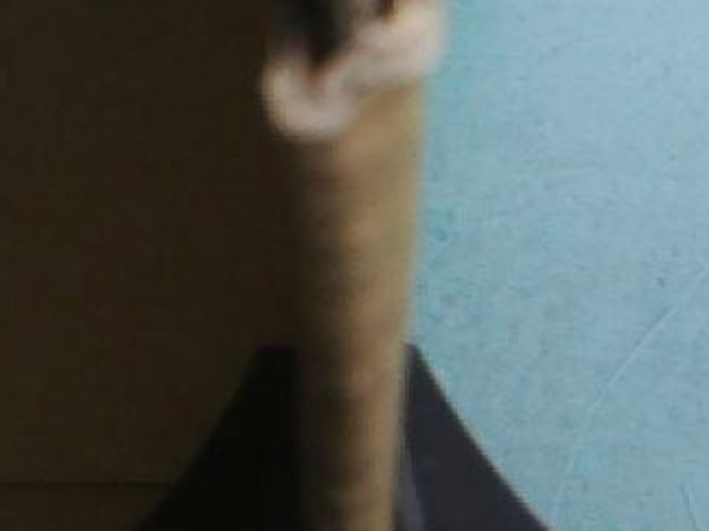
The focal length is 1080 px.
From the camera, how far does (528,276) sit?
251 millimetres

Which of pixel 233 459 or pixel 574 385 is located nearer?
pixel 233 459

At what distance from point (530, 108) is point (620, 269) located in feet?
0.162

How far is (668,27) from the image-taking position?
29.4 centimetres

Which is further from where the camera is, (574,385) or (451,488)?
(574,385)

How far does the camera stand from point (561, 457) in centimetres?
23.1

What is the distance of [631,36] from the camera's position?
29.1 cm

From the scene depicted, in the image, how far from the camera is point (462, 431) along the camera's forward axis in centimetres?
10.2

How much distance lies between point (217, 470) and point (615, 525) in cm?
15.0

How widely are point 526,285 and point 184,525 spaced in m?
0.174

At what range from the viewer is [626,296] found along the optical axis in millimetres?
251

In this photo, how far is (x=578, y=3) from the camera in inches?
11.66

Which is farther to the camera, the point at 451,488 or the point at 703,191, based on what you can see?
the point at 703,191

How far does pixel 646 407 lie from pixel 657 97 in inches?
3.42

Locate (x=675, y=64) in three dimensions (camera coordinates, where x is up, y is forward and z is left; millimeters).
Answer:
(54, 287, -85)

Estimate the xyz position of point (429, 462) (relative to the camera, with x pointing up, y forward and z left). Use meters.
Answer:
(-0.017, 0.095, -0.006)

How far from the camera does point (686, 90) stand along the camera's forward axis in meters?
0.283

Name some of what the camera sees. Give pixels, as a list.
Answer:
- thin side wall [362, 237]
